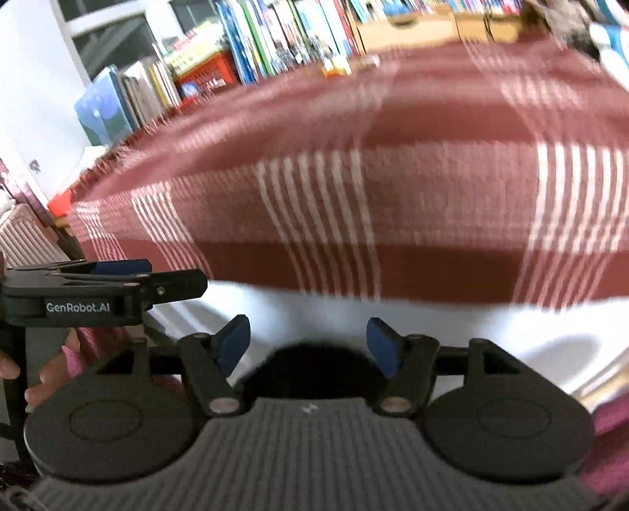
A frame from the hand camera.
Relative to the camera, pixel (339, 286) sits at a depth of 27 cm.
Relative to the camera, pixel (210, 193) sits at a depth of 25 cm.
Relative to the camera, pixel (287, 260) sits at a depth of 28 cm.
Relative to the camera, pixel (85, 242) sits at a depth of 43 cm.
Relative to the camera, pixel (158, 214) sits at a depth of 31 cm.
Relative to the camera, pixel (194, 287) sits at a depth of 15 cm.
